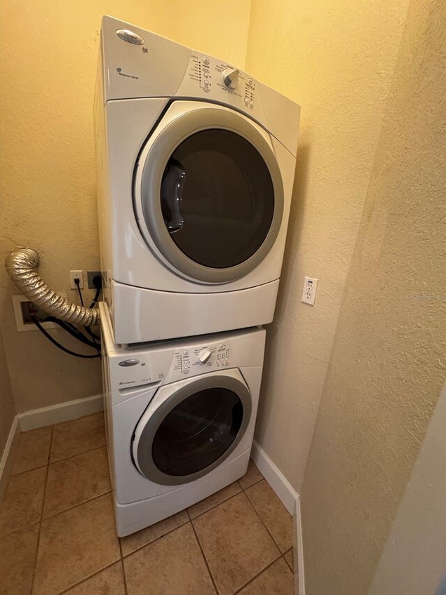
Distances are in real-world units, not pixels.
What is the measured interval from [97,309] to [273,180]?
3.62ft

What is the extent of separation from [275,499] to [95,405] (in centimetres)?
121

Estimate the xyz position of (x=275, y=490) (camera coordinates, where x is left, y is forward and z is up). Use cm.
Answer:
(-27, 124, -97)

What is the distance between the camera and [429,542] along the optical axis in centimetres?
40

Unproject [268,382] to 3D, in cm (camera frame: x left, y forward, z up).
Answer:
(-24, 128, -44)

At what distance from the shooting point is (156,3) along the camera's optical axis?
1209 millimetres

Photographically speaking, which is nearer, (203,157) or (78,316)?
(203,157)

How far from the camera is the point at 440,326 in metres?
0.44

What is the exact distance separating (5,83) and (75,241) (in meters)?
0.69

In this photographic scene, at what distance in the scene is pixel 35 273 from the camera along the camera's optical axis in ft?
3.76

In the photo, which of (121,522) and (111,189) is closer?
(111,189)

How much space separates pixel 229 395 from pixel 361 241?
0.75 m

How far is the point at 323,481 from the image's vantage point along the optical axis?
0.82 metres

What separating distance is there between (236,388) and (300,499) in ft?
1.92

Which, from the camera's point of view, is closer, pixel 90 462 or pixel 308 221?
pixel 308 221

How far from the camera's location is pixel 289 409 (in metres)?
1.14

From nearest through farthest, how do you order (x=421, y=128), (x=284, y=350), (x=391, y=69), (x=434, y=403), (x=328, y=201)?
1. (x=434, y=403)
2. (x=421, y=128)
3. (x=391, y=69)
4. (x=328, y=201)
5. (x=284, y=350)

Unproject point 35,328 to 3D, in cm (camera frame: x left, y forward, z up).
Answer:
(103, 135, -17)

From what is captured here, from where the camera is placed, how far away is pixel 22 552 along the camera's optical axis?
94cm

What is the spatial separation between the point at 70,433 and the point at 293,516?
1.30 meters

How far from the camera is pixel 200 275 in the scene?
0.78 meters

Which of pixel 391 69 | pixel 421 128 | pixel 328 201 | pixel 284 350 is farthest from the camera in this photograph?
pixel 284 350

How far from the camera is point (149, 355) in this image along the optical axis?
799 mm
